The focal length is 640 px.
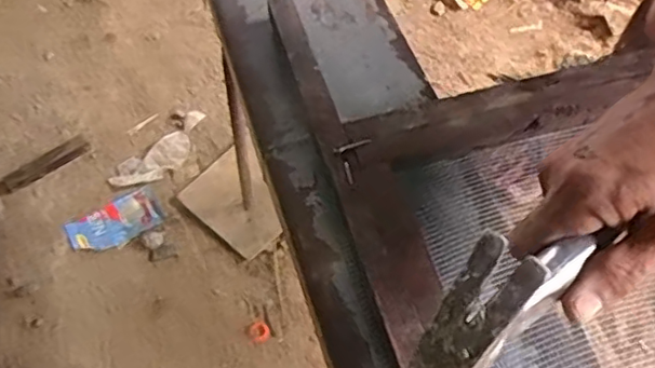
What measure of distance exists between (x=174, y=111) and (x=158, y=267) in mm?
292

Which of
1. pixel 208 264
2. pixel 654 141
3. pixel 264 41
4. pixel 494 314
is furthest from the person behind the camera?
pixel 208 264

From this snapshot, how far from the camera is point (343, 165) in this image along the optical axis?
0.450 metres

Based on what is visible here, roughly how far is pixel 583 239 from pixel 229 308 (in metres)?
0.584

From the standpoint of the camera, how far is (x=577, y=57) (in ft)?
3.449

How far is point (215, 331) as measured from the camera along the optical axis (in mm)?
825

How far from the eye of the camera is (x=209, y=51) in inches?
44.28

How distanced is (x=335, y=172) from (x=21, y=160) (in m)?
0.727

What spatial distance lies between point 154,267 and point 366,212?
0.530 meters

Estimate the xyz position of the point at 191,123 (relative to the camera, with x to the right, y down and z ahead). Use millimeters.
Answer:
(-218, -97, 1027)

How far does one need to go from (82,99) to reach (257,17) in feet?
1.989

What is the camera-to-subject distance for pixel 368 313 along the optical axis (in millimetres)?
417

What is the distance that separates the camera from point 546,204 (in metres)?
0.342

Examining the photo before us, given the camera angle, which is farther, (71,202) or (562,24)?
(562,24)

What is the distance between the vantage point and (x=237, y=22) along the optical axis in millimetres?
565

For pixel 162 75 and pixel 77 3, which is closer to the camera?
pixel 162 75

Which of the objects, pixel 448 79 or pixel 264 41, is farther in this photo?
pixel 448 79

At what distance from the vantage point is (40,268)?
876 mm

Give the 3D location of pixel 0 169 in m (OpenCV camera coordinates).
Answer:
(-0.514, -0.022, 0.991)

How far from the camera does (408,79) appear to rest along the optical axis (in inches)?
21.12

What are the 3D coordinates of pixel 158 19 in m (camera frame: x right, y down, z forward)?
(-0.307, -0.298, 1.159)

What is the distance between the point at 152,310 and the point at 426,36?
654 mm

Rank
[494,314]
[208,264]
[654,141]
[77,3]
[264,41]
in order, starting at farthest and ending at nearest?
[77,3] > [208,264] > [264,41] > [654,141] > [494,314]
